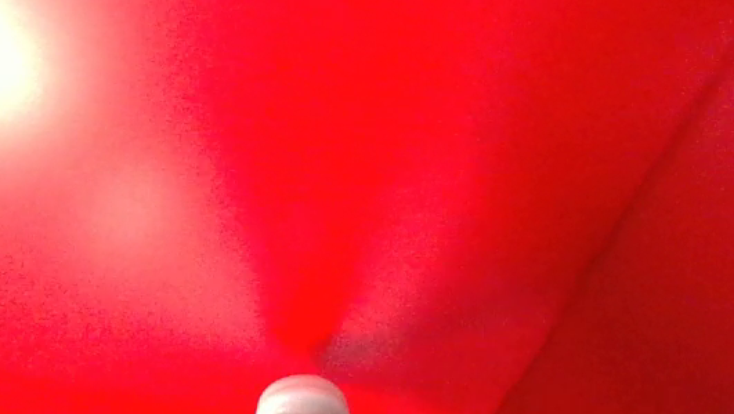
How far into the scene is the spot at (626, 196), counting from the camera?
Roughly 9.8 cm.

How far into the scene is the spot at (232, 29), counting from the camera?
Roughly 7.9 cm.

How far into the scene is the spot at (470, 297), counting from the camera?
Roughly 10.5 cm.

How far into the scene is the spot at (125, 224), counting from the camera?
Roughly 9.1 cm.

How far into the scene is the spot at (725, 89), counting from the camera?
Roughly 8.7 cm.

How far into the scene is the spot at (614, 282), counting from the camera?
Roughly 9.7 cm.

